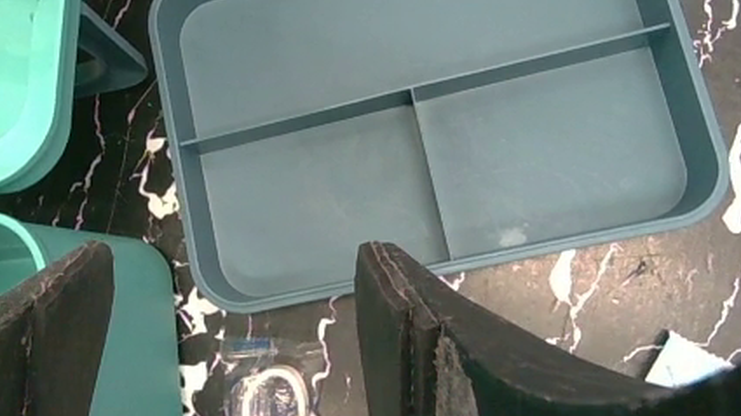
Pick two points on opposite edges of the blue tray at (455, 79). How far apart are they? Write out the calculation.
Physical size ≈ 21.7 cm
Opposite edges: (170, 134), (687, 31)
Apparent size = √((687 - 170)² + (134 - 31)²) = 527 px
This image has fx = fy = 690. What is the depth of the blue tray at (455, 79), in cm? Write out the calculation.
Depth = focal length × physical size / apparent size = 690 × 21.7 / 527 = 28.4 cm
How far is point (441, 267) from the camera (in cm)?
27.6
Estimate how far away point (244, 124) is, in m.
0.325
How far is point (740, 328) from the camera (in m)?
0.271
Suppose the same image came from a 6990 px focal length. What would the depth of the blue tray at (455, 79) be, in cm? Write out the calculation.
Depth = focal length × physical size / apparent size = 6990 × 21.7 / 527 = 287.8 cm
